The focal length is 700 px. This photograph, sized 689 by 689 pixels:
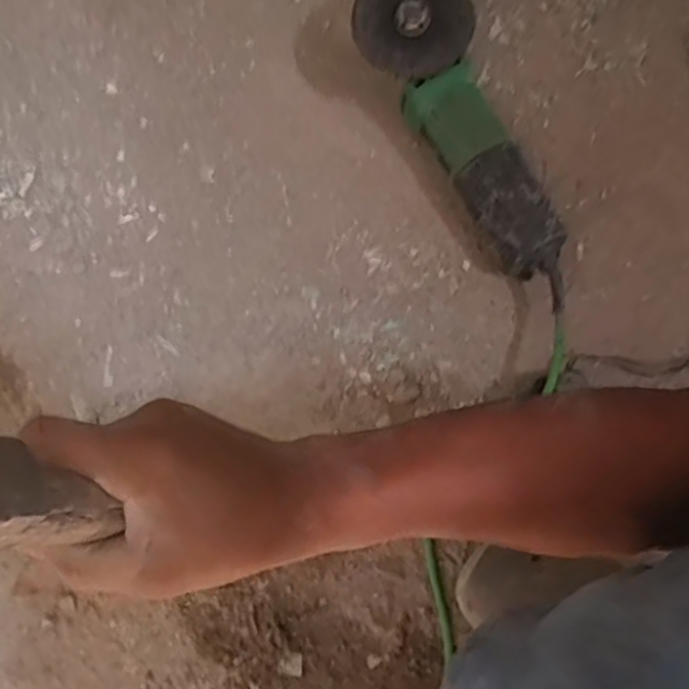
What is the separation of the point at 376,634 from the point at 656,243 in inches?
15.97

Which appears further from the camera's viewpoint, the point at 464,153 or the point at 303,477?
the point at 464,153

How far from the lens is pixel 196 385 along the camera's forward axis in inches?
23.79

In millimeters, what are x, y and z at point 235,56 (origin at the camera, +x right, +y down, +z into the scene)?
(-102, -269, 669)

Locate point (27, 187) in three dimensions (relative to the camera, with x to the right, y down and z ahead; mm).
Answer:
(-290, -143, 649)

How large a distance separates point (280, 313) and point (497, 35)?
33.2 centimetres

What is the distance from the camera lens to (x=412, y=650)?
21.38 inches

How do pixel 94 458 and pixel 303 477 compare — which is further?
pixel 303 477

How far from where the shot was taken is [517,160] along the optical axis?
58.1cm

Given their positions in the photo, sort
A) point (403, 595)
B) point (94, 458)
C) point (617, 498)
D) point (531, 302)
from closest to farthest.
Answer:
1. point (94, 458)
2. point (617, 498)
3. point (403, 595)
4. point (531, 302)

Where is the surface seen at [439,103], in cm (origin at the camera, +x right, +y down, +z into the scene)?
(7.6, -19.2, 56.8)

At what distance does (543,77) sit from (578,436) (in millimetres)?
447

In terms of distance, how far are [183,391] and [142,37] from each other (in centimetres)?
34.7

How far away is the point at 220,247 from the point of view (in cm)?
62.4

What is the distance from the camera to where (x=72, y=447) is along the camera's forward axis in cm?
25.6

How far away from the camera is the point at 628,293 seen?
0.599 m

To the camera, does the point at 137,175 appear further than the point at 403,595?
Yes

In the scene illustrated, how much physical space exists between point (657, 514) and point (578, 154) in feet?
1.391

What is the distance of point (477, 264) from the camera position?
61.4 centimetres

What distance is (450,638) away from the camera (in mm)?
546

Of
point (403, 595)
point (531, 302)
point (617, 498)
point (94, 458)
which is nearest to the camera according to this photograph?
point (94, 458)

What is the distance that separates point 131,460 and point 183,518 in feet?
0.105

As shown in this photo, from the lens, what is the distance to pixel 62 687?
0.546 metres
